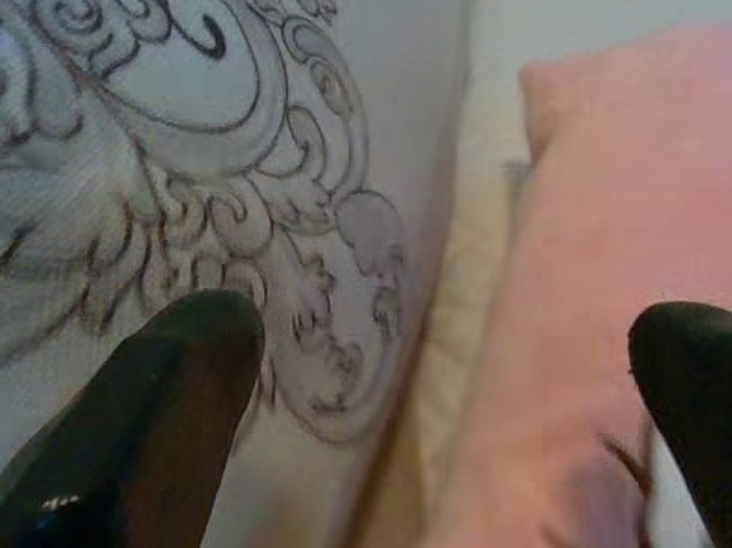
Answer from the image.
Of point column 76, row 418 and point column 292, row 187, which one is farther from the camera?
Answer: point column 292, row 187
Looking at this photo, is point column 688, row 320 or point column 417, row 15 farther from where the picture was taken?
Answer: point column 417, row 15
Camera-to-point column 450, row 258 range (cm)?
Answer: about 38.7 cm
Checking: how far is point column 9, row 429 from my camera right now (cm)?
Answer: about 10.4 cm
need distance point column 417, row 15 to point column 76, row 418
[cm]
Answer: about 31.6 cm
Quick one: depth of point column 88, row 150 (cm)?
Answer: about 12.5 cm
